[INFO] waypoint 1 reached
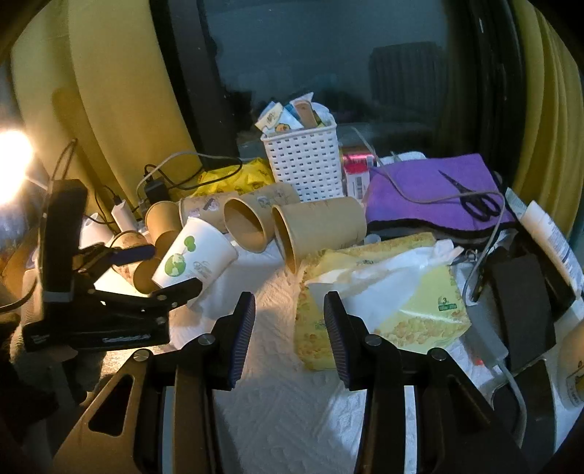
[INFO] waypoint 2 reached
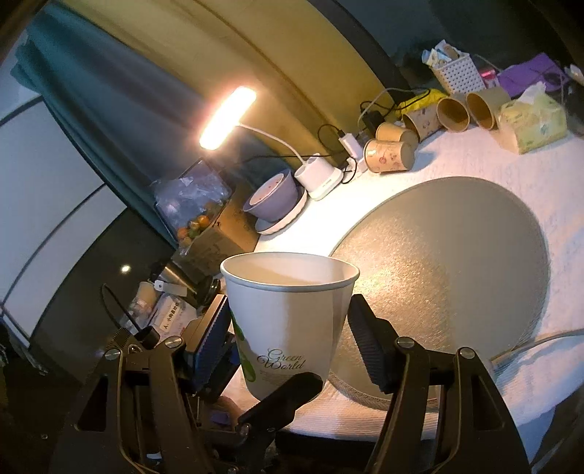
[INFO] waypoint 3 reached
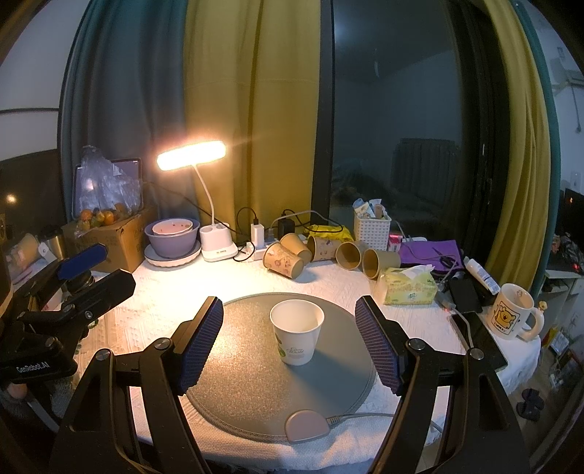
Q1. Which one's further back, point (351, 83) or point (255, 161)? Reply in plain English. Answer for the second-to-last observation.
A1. Point (255, 161), by depth.

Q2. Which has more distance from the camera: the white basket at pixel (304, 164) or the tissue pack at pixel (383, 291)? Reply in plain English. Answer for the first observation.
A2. The white basket is the more distant one.

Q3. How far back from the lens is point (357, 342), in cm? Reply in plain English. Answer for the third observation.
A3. I'd estimate 33.7 cm.

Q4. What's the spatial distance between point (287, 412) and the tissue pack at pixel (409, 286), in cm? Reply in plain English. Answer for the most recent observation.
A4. Straight line: 33.2 cm.

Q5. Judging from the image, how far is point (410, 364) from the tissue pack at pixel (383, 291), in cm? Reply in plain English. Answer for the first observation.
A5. About 5.3 cm.

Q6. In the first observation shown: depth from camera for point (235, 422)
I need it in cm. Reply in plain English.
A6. Maybe 12.6 cm.

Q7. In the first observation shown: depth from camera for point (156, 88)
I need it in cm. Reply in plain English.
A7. About 24.8 cm from the camera.

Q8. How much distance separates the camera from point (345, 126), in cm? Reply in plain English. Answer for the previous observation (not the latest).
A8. Approximately 50.5 cm.

